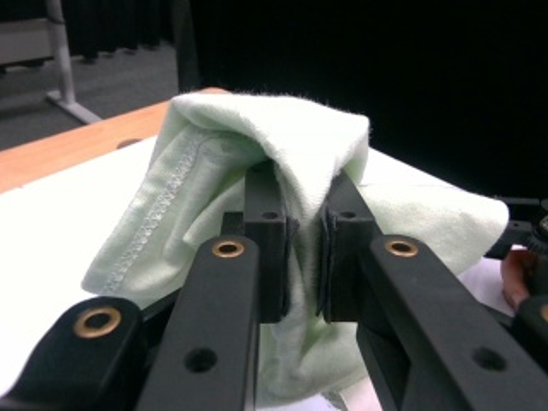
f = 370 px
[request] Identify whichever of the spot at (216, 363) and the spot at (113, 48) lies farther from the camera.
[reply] The spot at (113, 48), it's more distant.
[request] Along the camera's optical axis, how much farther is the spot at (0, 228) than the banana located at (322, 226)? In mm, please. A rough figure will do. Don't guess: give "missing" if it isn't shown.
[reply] missing
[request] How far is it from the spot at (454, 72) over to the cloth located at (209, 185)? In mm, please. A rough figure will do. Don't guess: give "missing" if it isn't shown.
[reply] 922 millimeters or so.
